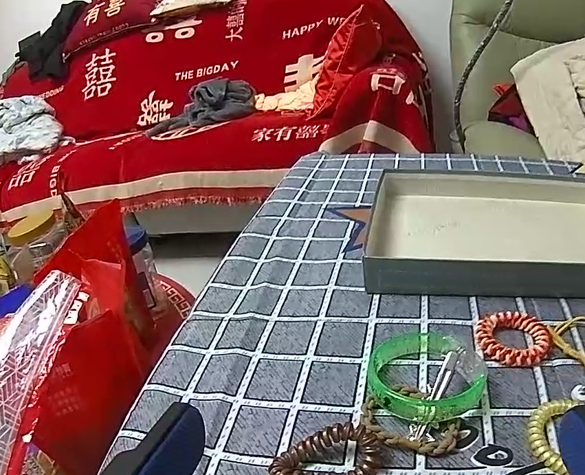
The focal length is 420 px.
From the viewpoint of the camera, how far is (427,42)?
1.742m

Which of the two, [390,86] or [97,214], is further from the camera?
[390,86]

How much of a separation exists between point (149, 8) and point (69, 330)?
6.164 ft

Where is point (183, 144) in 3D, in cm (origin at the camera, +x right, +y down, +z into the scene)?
(-36.9, -31.3, 136.9)

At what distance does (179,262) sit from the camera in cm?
157.2

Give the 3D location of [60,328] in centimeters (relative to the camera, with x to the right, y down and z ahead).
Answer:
(-22.4, 7.7, 35.3)

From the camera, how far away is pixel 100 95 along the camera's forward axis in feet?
6.390

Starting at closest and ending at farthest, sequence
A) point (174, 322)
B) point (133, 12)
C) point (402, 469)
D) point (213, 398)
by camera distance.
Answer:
1. point (402, 469)
2. point (213, 398)
3. point (174, 322)
4. point (133, 12)

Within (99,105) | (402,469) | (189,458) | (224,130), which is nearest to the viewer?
(189,458)

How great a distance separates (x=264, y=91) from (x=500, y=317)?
1.588 meters

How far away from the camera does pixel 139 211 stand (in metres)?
1.489

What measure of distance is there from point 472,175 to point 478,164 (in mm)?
131

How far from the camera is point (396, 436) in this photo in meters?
0.214

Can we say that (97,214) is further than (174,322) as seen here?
No

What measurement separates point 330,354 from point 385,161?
420 mm

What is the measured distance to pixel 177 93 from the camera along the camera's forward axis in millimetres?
1809

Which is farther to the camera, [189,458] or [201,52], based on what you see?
[201,52]

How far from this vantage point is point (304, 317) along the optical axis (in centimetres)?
33.0

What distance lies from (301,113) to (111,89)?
114.4cm

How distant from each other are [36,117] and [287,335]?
2.274 meters

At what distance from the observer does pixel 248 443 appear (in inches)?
9.12

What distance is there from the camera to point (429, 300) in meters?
0.326

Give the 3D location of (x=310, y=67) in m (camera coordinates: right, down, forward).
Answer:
(0.048, -0.691, 1.636)
